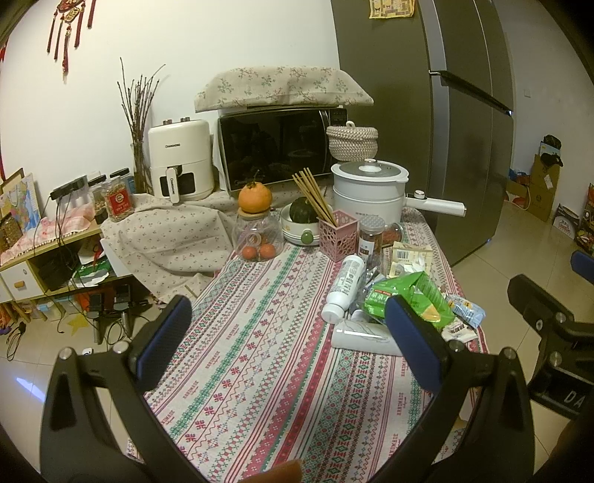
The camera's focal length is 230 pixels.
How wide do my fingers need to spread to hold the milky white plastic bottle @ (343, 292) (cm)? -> It's about 4.8 centimeters across.
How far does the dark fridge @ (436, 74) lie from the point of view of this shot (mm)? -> The camera is 453 millimeters from the dark fridge @ (436, 74).
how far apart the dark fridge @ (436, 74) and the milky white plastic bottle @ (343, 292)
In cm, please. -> About 68.8 centimeters apart.
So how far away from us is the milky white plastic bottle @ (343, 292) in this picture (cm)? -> It's 39.6 centimeters away.
